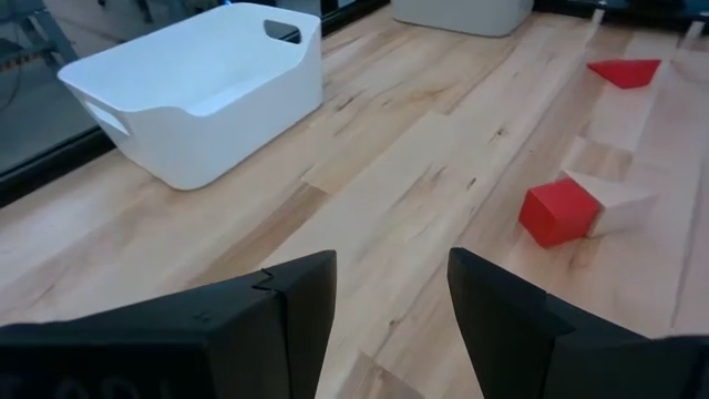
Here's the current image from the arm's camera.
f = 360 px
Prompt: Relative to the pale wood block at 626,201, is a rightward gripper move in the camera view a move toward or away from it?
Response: toward

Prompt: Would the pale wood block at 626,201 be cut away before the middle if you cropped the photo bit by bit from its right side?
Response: yes

